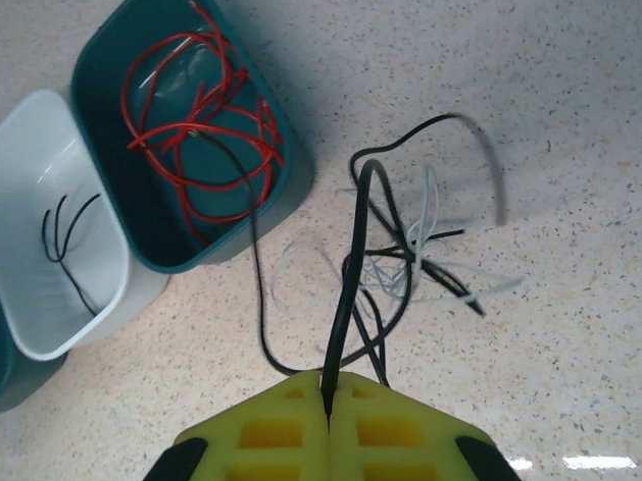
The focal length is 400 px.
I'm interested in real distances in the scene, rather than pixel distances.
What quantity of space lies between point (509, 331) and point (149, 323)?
322 mm

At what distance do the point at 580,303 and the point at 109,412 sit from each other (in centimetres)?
43.0

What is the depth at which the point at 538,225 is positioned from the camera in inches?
10.54

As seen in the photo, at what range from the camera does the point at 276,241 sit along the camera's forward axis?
1.131 ft

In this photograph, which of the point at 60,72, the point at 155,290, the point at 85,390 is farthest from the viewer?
the point at 60,72

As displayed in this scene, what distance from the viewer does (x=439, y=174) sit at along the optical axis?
0.30 metres

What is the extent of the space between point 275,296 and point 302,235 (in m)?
0.06

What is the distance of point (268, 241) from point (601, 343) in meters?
0.25

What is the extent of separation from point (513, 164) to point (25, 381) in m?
0.48

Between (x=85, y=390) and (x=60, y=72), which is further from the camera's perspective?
(x=60, y=72)

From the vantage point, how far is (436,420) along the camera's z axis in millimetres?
68

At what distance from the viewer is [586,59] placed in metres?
0.27

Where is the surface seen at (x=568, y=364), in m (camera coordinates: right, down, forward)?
(0.159, 0.080, 0.253)

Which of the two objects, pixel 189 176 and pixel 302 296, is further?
pixel 189 176

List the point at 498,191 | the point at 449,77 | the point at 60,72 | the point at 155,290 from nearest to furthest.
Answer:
the point at 498,191 → the point at 449,77 → the point at 155,290 → the point at 60,72

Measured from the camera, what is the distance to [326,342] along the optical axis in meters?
0.32

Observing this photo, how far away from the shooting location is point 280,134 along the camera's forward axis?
1.037ft

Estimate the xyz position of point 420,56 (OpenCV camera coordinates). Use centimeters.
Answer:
(7.7, -14.4, 31.1)

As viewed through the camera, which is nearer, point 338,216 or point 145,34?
point 338,216

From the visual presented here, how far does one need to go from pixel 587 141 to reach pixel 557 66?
57 millimetres

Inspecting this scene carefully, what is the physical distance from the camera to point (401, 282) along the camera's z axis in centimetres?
30.0

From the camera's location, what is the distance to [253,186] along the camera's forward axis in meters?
0.35

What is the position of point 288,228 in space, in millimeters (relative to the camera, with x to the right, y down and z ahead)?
(-28, -10, 341)
